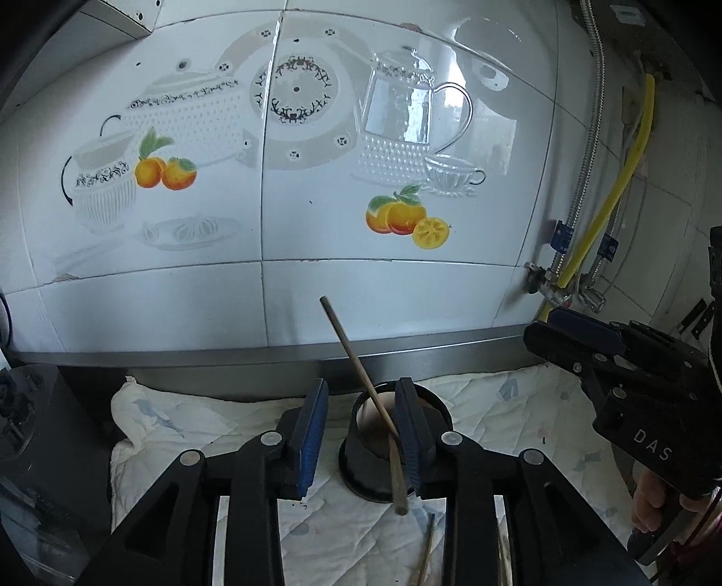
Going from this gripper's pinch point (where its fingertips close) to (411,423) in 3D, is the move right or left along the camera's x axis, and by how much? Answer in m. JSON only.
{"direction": "right", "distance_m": 0.018}

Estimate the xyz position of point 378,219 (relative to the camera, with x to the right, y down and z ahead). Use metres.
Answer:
(0.017, -0.093, 0.265)

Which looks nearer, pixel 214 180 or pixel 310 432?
pixel 310 432

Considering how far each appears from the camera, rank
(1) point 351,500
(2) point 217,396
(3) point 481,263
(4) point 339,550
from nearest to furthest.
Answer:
(4) point 339,550, (1) point 351,500, (2) point 217,396, (3) point 481,263

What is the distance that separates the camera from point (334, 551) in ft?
0.71

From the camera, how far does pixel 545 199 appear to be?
11.81 inches

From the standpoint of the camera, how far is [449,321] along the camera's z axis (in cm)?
37.6

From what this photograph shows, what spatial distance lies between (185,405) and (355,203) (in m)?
0.31

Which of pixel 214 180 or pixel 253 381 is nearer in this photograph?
pixel 214 180

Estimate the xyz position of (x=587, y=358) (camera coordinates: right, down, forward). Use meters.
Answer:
(0.108, 0.022, 0.099)

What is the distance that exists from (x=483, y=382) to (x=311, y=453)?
0.39 metres

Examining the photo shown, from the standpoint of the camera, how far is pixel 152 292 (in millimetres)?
234

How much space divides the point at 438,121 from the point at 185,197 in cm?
24.9

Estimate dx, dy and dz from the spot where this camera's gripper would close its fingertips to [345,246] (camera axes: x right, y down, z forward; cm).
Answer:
(-1.5, -10.1, 14.3)

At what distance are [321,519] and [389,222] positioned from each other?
33.4 cm

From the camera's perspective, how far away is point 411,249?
0.29m

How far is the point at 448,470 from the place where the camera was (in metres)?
0.07

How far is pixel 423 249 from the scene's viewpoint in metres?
0.30

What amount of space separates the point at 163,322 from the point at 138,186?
154 mm

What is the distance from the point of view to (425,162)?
9.47 inches

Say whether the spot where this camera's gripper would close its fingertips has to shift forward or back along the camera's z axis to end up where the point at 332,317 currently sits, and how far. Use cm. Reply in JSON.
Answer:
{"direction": "forward", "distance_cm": 14.4}

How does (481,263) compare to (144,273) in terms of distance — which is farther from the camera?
(481,263)

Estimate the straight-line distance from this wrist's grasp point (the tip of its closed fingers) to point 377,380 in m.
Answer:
0.24

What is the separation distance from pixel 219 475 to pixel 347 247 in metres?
0.24

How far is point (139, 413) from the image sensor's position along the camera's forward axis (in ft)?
0.82

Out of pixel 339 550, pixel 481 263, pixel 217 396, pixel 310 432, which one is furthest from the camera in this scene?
pixel 481 263

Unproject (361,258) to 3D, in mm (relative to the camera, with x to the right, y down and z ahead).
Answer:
(0, -57, 288)
